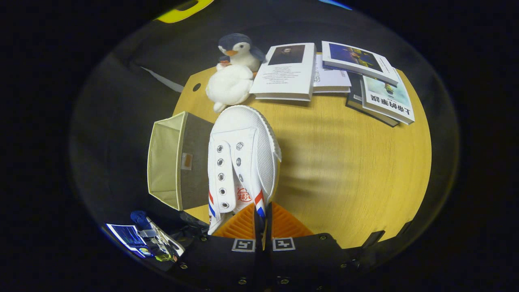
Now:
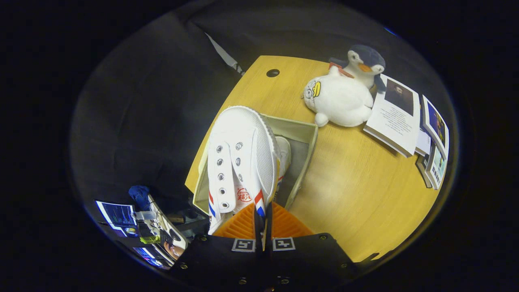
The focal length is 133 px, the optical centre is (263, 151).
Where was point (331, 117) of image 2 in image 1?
[223, 101]
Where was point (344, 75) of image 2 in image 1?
[225, 66]
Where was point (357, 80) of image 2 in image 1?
[235, 64]
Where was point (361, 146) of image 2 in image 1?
[263, 113]
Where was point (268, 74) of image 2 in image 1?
[194, 89]
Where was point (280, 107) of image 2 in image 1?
[201, 110]
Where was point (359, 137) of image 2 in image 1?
[259, 106]
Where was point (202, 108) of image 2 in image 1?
hidden
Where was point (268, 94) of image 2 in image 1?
[193, 104]
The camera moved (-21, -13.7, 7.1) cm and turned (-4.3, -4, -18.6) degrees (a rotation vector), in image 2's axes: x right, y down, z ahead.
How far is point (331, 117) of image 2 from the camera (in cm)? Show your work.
Same point in image 1: (223, 101)
Lens distortion: too large to triangulate
Depth by eye ~ 30.2 cm
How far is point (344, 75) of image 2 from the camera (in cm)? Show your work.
Same point in image 1: (225, 66)
Lens distortion: too large to triangulate
Depth by eye ~ 25.2 cm
